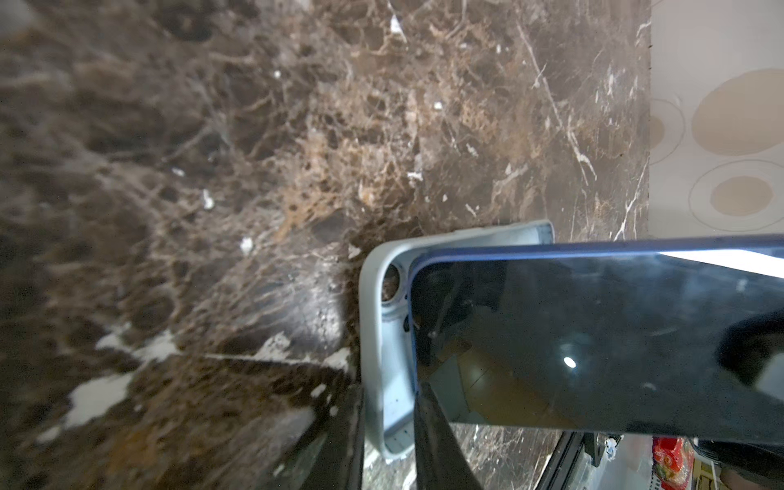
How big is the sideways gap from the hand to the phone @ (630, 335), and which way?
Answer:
It comes to 75mm right.
